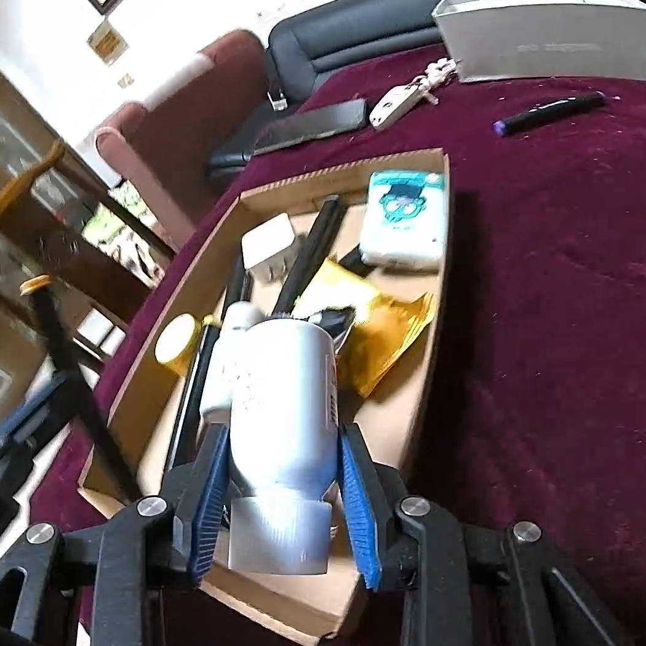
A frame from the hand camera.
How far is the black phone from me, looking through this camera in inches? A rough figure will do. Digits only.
16
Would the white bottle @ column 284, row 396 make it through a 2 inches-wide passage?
yes
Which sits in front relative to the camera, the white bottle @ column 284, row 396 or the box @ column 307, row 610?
white bottle
